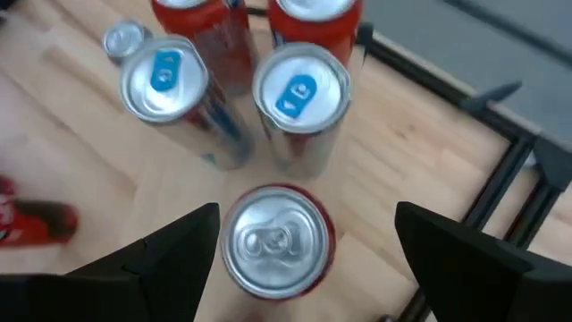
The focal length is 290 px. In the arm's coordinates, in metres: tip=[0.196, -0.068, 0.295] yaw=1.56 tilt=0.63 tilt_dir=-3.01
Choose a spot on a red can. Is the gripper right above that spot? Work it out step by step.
Red can: pixel (275, 250)
Going straight down, the gripper lands at: (312, 219)
Error right in the picture: about -0.019 m
Error up in the picture: about -0.015 m
Picture right, in the arm's axes = (cos(yaw), sin(yaw)) = (cos(1.56), sin(1.56)) = (0.011, 1.000)
Picture up, in the arm's axes = (-sin(yaw), cos(yaw)) = (-1.000, 0.011)
Move = error right * picture right + error up * picture up = -0.019 * (0.011, 1.000) + (-0.015) * (-1.000, 0.011) = (0.015, -0.019) m
Goal = tip + move = (0.196, -0.068) + (0.015, -0.019) = (0.211, -0.087) m
Distance to move = sqrt(0.015^2 + (-0.019)^2) = 0.024 m
Lined up (within 0.02 m)? 0.024 >= 0.02, so no
